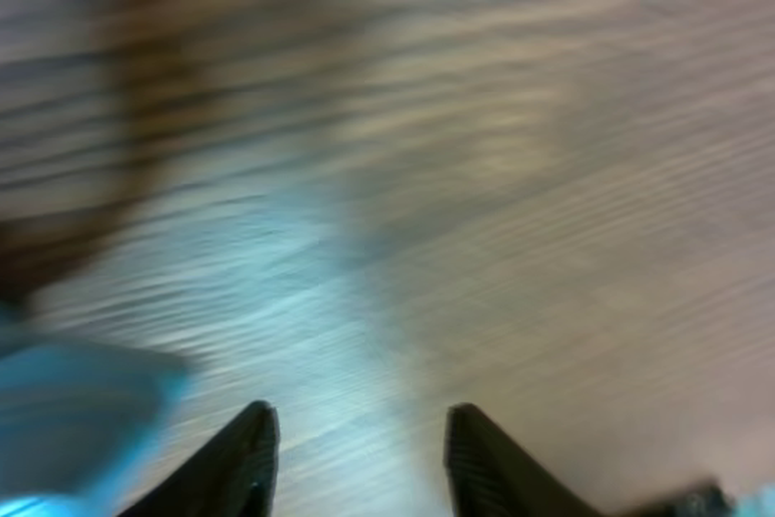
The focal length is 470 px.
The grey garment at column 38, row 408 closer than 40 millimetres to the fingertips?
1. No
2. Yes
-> 1
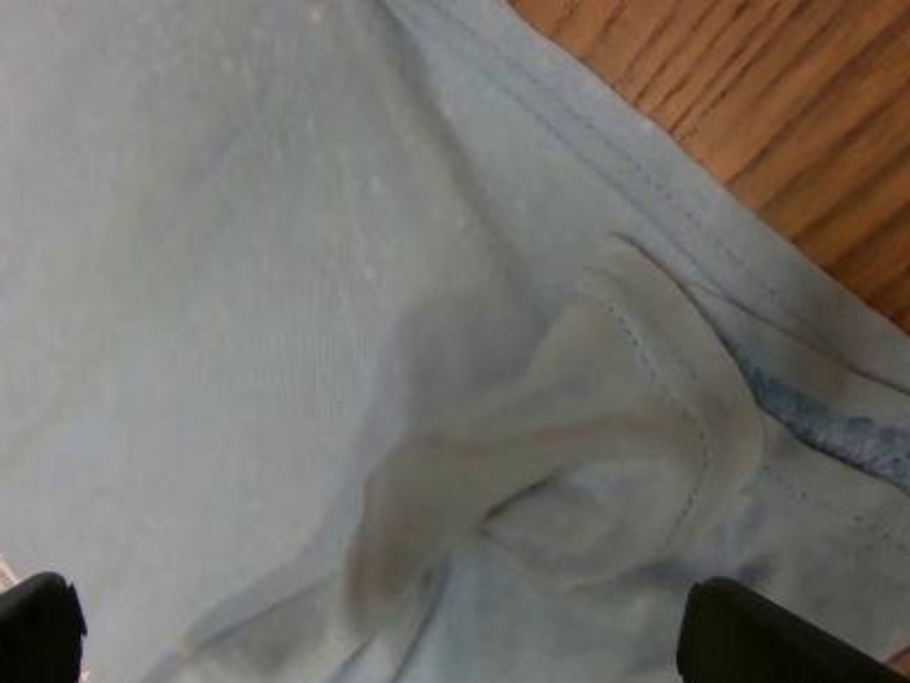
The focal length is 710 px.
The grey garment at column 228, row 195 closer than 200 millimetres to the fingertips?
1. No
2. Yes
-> 2
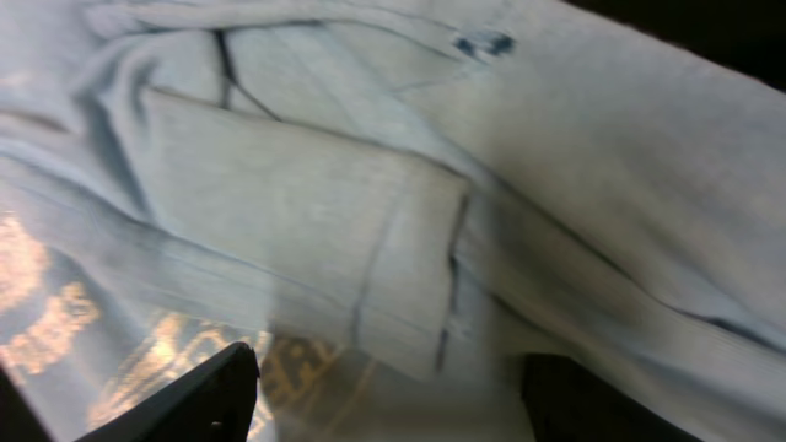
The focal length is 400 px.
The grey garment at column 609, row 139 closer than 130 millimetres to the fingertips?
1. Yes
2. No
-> 1
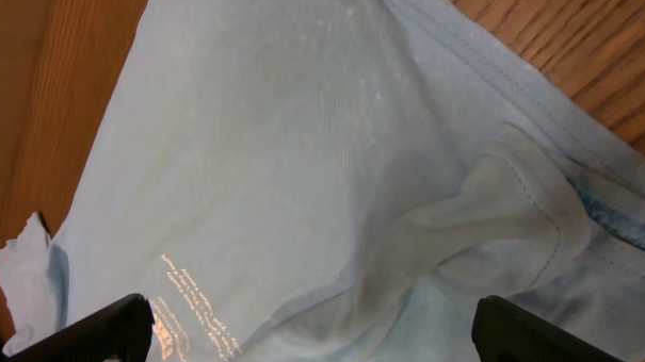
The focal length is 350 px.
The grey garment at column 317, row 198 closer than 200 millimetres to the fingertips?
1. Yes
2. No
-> 1
